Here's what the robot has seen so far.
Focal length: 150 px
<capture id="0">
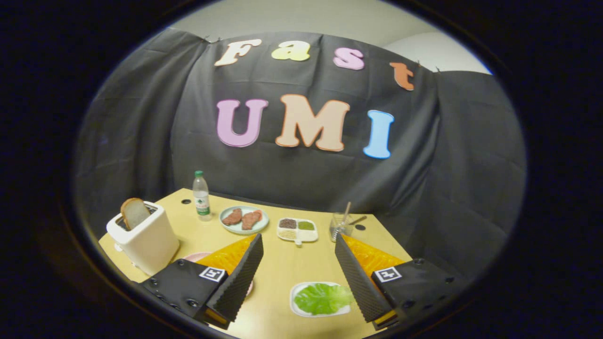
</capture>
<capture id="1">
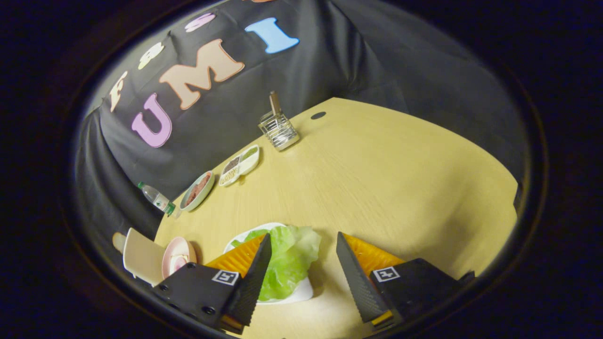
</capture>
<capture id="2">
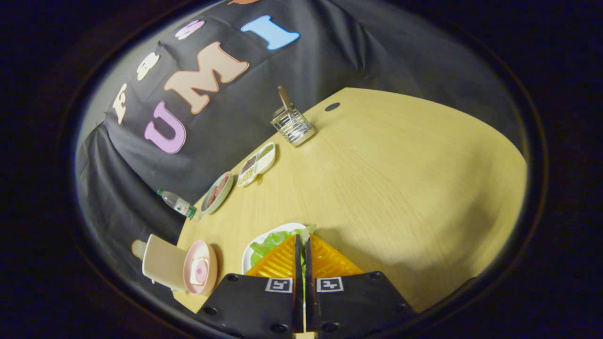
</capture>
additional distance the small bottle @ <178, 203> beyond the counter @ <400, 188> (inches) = 12.1
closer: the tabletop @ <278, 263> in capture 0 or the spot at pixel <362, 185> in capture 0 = tabletop @ <278, 263> in capture 0
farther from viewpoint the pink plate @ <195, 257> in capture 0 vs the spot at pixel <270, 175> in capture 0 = spot at pixel <270, 175> in capture 0
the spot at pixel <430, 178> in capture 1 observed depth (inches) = 5.8
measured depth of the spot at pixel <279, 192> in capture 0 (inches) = 34.3
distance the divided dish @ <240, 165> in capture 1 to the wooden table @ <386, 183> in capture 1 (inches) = 16.1
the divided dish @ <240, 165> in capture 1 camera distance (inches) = 17.6
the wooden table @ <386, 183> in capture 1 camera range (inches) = 7.1
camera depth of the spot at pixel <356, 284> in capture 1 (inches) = 2.8
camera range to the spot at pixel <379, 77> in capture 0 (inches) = 27.5
